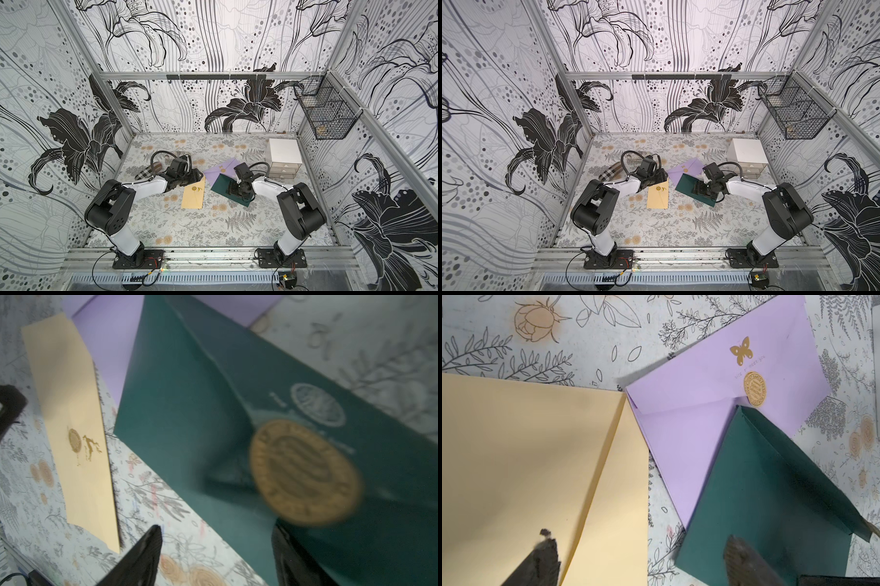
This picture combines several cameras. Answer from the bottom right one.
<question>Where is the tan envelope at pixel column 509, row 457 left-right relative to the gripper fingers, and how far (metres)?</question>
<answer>Left: 0.057m.</answer>
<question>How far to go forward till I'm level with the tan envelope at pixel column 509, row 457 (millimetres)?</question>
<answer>32mm.</answer>
